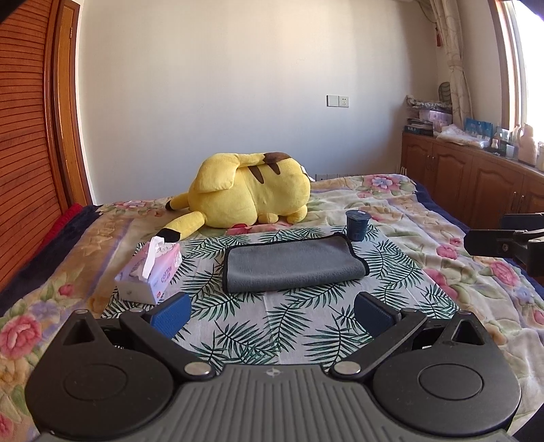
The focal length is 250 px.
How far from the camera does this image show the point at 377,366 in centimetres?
6.2

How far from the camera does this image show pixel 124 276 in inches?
16.72

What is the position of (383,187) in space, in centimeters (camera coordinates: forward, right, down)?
(105.0, 48.7, -21.4)

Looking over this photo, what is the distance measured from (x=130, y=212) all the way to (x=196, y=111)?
101.8 cm

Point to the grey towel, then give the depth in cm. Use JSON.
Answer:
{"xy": [294, 264], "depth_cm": 54.0}

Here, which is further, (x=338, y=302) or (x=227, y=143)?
(x=227, y=143)

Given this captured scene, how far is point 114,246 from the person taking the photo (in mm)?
636

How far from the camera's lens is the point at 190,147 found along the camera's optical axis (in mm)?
1640

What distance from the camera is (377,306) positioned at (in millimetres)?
110

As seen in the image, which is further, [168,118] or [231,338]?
[168,118]

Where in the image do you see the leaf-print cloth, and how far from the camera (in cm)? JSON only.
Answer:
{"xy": [272, 323], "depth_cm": 40.3}

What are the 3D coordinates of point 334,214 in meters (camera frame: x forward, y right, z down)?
(0.848, 0.203, -0.073)

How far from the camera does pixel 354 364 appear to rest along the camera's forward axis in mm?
61

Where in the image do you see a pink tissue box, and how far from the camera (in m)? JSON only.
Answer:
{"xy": [153, 275], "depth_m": 0.434}

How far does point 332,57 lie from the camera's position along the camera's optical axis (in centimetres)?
146.1

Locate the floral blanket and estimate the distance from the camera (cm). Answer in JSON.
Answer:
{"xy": [442, 238], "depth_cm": 67.9}

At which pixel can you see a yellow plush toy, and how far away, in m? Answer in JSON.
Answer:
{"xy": [248, 194], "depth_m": 0.761}

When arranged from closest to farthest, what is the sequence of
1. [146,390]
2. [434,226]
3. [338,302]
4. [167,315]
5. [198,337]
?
[146,390], [167,315], [198,337], [338,302], [434,226]

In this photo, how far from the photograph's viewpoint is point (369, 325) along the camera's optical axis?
0.372 feet

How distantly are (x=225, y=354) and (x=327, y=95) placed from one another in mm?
1778

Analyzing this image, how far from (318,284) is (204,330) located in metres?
0.234

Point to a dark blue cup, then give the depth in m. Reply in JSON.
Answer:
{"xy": [357, 224], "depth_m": 0.626}

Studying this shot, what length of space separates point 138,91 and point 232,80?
677mm
